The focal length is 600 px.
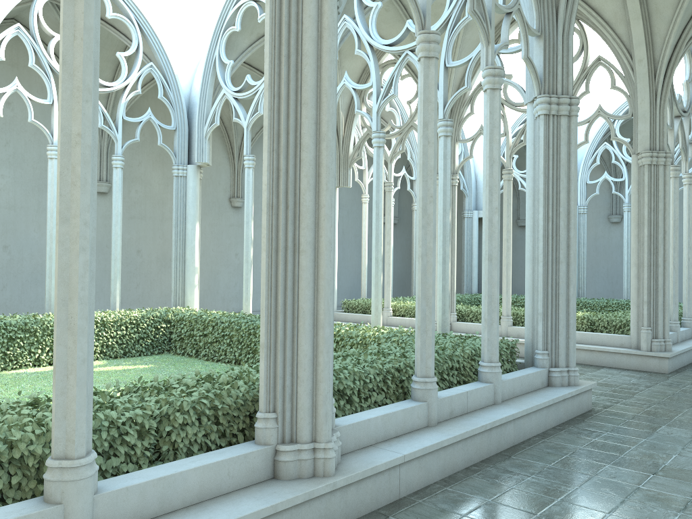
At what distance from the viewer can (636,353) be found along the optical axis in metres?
11.1

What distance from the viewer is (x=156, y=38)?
505 inches

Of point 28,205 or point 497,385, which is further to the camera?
point 28,205

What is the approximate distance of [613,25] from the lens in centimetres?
1128

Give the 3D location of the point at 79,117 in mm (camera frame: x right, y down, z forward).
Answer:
(-1403, -748, 3153)

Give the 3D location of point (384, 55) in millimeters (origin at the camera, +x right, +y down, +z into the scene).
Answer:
(1019, -5362, 15720)

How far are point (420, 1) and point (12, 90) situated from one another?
27.6 ft

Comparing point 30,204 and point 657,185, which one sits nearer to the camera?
point 657,185

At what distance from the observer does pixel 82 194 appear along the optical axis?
316 centimetres

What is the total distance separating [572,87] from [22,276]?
523 inches

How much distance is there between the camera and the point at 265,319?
165 inches

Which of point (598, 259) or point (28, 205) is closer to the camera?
point (28, 205)

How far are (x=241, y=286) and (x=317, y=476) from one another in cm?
1608

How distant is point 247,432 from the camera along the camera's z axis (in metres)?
4.49

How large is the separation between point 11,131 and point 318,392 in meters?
13.7

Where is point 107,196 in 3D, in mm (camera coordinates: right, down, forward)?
(-6559, -1716, 16455)

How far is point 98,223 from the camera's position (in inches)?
640

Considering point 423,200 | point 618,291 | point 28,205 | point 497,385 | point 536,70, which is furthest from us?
point 618,291

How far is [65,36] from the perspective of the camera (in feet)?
10.4

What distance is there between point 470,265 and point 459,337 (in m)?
14.9

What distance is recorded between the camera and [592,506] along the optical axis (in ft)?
15.2

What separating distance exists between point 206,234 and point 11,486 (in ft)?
51.8

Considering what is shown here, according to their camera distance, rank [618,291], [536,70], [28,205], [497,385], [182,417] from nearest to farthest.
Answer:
[182,417]
[497,385]
[536,70]
[28,205]
[618,291]
